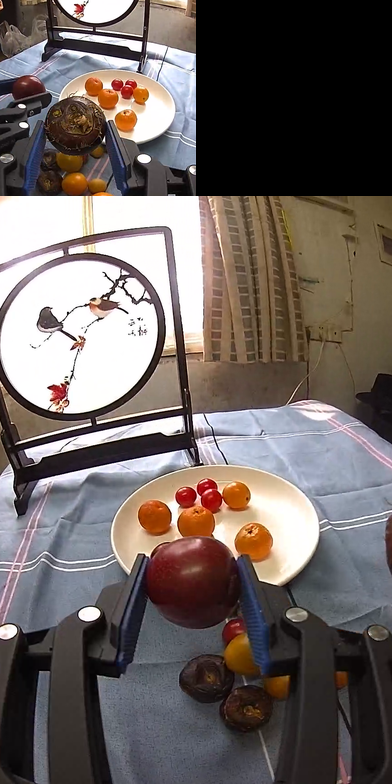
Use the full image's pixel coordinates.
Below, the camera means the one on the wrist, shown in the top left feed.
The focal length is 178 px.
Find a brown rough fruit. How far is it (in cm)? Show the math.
Pixel: (75, 124)
Edges: (45, 125), (105, 125)
Apparent size = 105 - 45 = 60 px
Real size ≈ 3.9 cm
Distance from the camera = focal length · real size / apparent size = 178 · 3.9 / 60 = 11.6 cm
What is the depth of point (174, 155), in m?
0.268
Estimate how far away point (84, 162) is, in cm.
27.8
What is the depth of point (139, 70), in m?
0.501
